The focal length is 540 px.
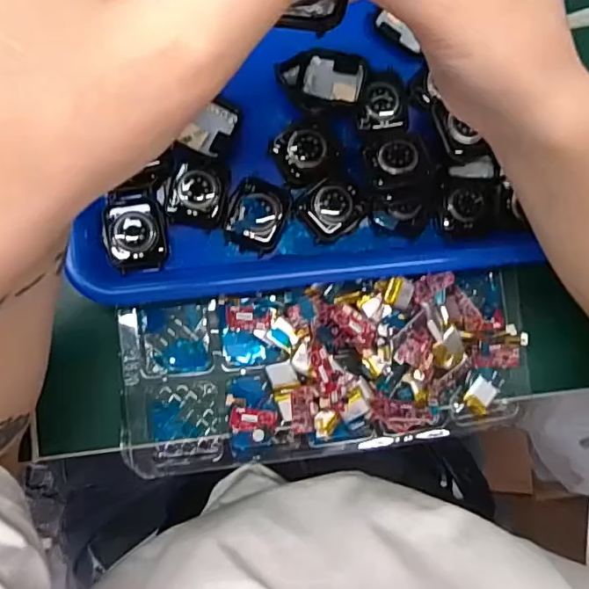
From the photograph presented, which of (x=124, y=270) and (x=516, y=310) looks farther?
(x=516, y=310)

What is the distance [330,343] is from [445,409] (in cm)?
9.5

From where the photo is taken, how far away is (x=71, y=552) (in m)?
0.53

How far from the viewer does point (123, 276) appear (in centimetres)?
32.7

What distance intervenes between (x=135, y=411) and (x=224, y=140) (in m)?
0.18

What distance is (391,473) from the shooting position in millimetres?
442

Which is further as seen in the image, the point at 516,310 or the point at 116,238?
the point at 516,310

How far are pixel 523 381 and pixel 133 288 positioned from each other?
0.26m

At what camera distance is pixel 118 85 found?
11.6cm

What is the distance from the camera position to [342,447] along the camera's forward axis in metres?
0.35

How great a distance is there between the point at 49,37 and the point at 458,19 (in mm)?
131

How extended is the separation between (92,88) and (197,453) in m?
0.28

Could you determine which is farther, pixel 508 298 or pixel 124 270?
pixel 508 298

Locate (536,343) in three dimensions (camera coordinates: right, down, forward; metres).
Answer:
(0.163, 0.033, 0.364)

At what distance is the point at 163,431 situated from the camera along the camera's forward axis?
35.1 centimetres

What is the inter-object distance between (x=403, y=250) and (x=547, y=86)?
0.553ft

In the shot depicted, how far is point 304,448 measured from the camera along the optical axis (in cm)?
34.9

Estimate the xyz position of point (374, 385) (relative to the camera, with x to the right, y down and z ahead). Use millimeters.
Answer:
(52, 60, 357)

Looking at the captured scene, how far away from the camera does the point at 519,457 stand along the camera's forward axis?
2.718 ft

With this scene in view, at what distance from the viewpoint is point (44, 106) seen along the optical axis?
11.7 centimetres

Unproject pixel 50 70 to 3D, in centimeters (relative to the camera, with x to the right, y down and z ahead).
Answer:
(-5.1, -4.7, 11.4)
